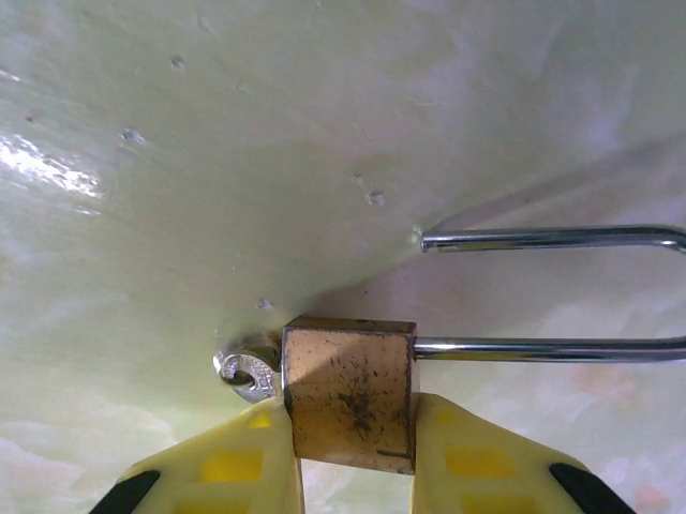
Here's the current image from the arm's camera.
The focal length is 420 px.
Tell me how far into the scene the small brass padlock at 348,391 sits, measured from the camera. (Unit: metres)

0.081 metres

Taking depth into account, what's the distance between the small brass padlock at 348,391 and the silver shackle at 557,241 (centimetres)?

5.8 centimetres

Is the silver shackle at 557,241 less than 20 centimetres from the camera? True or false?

true

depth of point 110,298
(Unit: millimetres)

78 millimetres

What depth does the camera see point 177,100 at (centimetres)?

6.4 centimetres

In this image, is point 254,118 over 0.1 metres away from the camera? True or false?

false

